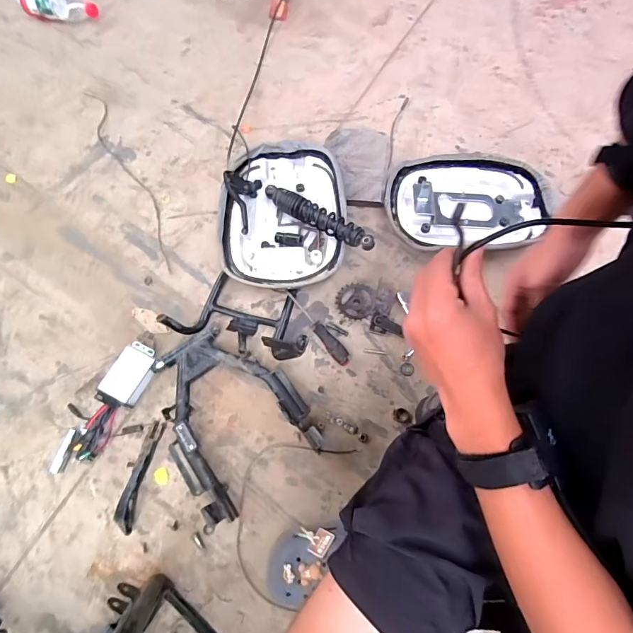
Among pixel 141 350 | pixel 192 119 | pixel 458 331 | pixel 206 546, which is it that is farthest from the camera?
pixel 192 119

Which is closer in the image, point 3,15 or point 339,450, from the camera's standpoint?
point 339,450

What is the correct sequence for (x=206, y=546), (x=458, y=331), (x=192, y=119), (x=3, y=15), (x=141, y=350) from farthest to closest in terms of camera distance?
(x=3, y=15) > (x=192, y=119) > (x=141, y=350) > (x=206, y=546) > (x=458, y=331)

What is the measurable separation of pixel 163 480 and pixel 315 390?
33.0 cm

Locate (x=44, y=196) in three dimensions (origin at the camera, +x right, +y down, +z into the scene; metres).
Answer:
(-0.631, -0.277, 0.988)

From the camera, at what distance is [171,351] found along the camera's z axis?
2.650ft

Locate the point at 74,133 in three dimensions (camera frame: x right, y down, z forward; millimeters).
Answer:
(-585, -444, 1029)

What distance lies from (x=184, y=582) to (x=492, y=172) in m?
1.049

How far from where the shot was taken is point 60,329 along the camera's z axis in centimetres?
87.5

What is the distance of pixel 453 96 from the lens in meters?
1.019

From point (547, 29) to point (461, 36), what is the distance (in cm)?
26.2

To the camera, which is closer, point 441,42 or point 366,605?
point 366,605

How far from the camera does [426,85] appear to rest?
40.82 inches

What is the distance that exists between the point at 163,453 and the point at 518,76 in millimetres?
1257

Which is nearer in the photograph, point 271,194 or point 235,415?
point 235,415

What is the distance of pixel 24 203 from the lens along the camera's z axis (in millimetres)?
985

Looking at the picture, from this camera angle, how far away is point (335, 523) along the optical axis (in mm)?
716

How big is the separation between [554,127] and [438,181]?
0.357 m

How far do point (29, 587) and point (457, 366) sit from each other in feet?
2.815

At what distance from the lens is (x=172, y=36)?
1159 mm

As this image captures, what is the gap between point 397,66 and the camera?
1.055m

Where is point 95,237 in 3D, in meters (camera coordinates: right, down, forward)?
(-0.500, -0.178, 0.951)

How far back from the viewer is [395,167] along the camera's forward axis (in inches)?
36.35
